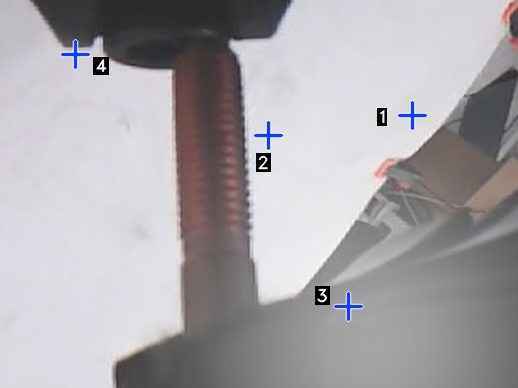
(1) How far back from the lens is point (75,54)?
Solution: 39.3cm
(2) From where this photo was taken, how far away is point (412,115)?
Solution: 65.8cm
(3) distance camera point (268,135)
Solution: 54.8cm
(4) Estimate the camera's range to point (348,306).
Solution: 10.6cm
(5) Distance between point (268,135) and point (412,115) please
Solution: 15.8cm
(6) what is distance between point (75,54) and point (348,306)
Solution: 31.4cm
